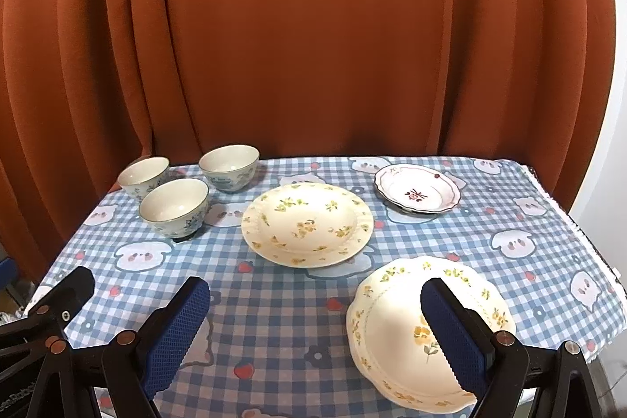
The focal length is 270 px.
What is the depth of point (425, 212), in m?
0.474
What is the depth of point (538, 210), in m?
0.488
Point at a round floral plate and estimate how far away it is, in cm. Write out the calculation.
Position in the image: (298, 223)
Edge pixels: (241, 224), (373, 224)
Span in the image = 373 − 241 = 132 px
True span ≈ 20.3 cm
Depth = focal length × true span ÷ span in the image = 270 × 20.3 ÷ 132 = 41.5 cm
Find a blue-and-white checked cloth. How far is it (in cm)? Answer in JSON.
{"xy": [271, 371], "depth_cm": 25.8}
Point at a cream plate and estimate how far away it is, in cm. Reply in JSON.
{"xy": [416, 187], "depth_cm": 54.7}
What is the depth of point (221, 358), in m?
0.267
